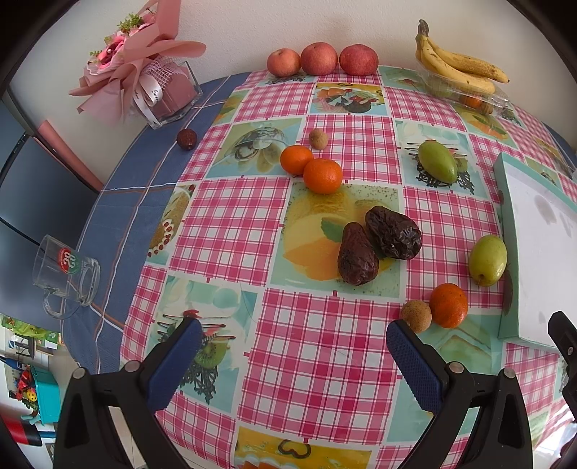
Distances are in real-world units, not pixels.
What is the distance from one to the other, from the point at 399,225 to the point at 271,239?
0.12 meters

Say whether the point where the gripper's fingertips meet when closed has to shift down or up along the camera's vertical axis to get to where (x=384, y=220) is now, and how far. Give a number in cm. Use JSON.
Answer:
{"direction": "up", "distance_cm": 6.3}

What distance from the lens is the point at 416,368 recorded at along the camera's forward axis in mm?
71

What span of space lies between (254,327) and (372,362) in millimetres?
104

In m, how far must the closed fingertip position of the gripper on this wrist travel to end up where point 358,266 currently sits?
0.06

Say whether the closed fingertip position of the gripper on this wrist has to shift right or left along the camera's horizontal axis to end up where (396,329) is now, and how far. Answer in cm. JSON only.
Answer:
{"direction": "right", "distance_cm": 5.0}

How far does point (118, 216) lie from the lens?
0.29 metres

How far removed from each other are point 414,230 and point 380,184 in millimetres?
79

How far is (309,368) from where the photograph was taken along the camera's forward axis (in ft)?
0.53

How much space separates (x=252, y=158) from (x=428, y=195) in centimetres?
21.7

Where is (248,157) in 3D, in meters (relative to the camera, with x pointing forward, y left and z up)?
(0.267, 0.058, 0.127)

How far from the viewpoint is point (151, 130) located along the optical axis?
1.300 ft

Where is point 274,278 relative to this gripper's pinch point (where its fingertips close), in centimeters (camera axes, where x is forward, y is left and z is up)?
(6.7, 1.5, 1.3)

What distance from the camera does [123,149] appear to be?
0.40 meters

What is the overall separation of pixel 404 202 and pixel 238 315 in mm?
196

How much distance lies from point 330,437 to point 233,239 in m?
0.21

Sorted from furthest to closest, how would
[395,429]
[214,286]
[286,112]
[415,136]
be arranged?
[286,112], [415,136], [214,286], [395,429]

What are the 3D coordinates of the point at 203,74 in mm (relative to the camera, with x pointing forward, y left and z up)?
(419, 241, 491)

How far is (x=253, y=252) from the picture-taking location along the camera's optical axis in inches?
8.32

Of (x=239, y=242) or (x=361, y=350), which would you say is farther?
(x=239, y=242)

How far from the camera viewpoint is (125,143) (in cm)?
40.0

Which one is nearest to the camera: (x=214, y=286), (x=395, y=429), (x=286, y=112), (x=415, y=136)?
(x=395, y=429)

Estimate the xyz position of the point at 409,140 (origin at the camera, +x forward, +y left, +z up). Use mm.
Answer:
(229, -151, 146)

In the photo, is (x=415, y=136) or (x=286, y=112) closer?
(x=415, y=136)

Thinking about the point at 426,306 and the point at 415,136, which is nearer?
the point at 426,306

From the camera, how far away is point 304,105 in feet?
0.94

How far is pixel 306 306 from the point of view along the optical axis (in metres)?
0.18
